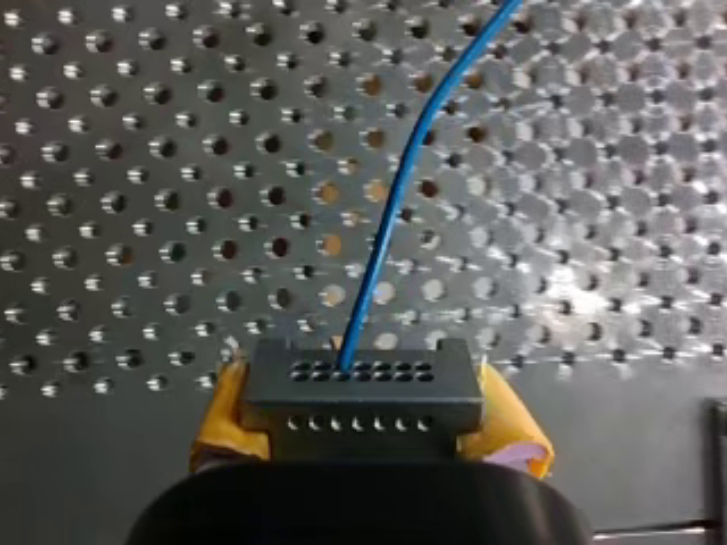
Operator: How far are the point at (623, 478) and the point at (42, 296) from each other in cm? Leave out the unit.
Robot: 23.7
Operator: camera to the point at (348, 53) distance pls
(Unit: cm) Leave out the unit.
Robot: 26.3
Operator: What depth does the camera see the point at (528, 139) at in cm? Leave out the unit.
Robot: 26.8
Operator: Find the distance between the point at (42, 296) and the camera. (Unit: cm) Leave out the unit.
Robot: 26.0
